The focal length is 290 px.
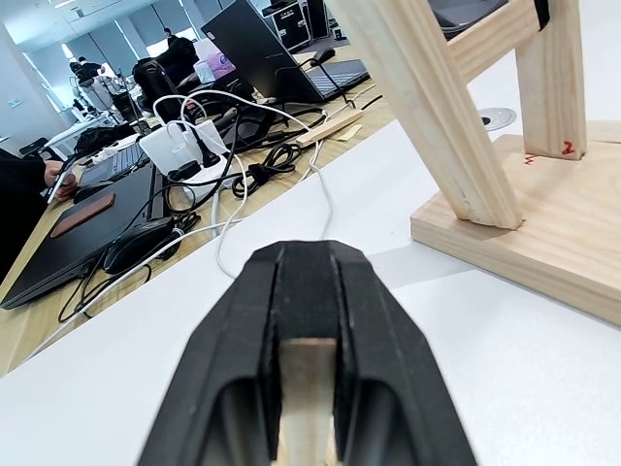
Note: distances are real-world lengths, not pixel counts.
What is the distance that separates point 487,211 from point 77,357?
0.383 meters

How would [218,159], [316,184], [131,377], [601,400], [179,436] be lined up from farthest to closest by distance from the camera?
[218,159], [316,184], [131,377], [601,400], [179,436]

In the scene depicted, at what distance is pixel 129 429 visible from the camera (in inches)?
8.28

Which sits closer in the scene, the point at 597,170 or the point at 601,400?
the point at 601,400

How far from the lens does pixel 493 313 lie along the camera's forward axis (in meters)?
0.182

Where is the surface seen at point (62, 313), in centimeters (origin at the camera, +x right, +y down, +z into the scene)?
(-31.5, 9.4, 37.7)

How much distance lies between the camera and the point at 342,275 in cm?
7.1

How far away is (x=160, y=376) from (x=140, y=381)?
2.0cm

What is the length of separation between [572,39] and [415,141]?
0.426ft

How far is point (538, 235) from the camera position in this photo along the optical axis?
0.183 meters

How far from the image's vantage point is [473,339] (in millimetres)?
175

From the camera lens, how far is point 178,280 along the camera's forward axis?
1.081 feet

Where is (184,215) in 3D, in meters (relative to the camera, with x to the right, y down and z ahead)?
(-0.185, -0.038, 0.441)

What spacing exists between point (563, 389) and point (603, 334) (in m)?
0.040

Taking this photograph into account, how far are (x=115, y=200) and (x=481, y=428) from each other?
66.5 centimetres

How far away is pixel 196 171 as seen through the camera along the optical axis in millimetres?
526

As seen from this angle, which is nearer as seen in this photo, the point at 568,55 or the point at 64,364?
the point at 568,55

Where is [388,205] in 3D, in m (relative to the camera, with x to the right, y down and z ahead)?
(0.081, -0.036, 0.296)

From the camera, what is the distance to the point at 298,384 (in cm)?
6.5

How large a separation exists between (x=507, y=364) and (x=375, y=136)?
0.345m

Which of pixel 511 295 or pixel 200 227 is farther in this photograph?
pixel 200 227

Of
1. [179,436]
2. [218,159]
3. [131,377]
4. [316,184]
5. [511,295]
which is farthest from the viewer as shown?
[218,159]

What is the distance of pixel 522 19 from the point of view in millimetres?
177
